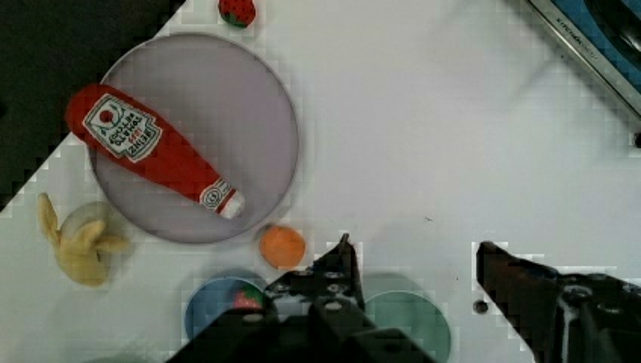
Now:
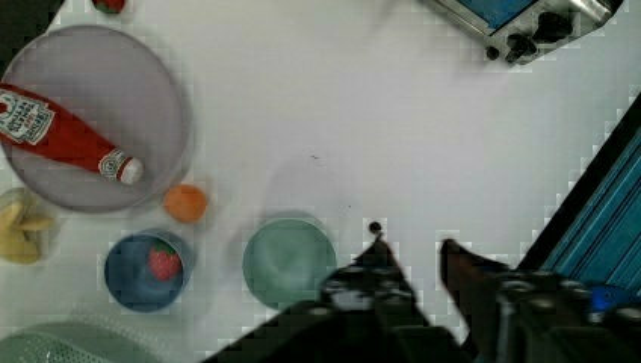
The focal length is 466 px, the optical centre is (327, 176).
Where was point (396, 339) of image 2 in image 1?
on the gripper
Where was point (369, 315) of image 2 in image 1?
on the gripper
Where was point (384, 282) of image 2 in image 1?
on the gripper
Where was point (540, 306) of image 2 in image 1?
on the gripper
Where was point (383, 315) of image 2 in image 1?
on the gripper
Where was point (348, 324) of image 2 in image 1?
on the gripper
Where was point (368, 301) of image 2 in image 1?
on the gripper
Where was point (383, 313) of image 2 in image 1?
on the gripper
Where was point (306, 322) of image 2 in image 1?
on the gripper
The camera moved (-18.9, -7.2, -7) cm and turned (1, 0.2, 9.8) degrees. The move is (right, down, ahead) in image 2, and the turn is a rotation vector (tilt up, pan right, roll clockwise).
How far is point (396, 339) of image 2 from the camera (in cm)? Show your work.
Same point in image 1: it moves with the camera, so can't triangulate
Depth ≈ 8.4 cm
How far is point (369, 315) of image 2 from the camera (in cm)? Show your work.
Same point in image 1: it moves with the camera, so can't triangulate
Depth ≈ 10.6 cm
